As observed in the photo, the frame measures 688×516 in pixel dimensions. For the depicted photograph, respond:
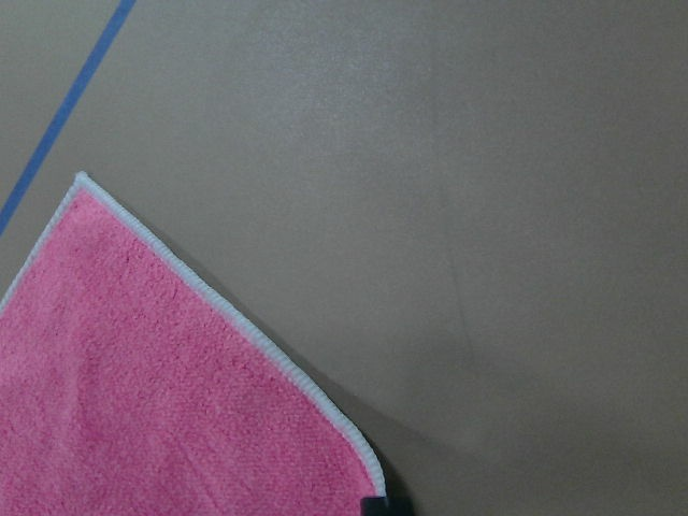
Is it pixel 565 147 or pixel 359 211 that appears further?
pixel 359 211

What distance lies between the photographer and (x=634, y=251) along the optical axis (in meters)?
0.16

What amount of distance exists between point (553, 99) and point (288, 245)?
0.381 ft

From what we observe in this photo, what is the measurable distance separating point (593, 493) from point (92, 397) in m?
0.21

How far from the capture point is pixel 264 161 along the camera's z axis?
0.723ft

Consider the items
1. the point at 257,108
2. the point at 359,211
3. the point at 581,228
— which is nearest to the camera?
the point at 581,228

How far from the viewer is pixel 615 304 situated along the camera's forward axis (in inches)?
6.43

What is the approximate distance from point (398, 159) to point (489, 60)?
0.05m

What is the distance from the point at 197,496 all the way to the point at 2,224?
19.1 centimetres

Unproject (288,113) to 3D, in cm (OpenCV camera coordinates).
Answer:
(-2.5, -6.3, 21.9)

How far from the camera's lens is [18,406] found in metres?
0.25

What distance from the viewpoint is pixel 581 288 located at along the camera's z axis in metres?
0.17

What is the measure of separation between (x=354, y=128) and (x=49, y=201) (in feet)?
0.57

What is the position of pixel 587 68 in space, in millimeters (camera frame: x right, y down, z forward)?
(87, -67, 177)

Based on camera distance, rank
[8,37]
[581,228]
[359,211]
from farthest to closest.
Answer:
[8,37], [359,211], [581,228]

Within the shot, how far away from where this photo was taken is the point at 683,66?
0.17m

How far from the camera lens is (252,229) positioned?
0.714 feet

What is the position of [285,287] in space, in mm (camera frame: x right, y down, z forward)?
(-25, 13, 208)

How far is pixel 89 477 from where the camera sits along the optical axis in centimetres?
22.6

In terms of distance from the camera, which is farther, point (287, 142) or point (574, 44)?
point (287, 142)

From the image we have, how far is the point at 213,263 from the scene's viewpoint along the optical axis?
22.2 cm

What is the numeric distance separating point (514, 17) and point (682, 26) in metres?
0.06

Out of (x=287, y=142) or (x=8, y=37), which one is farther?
(x=8, y=37)
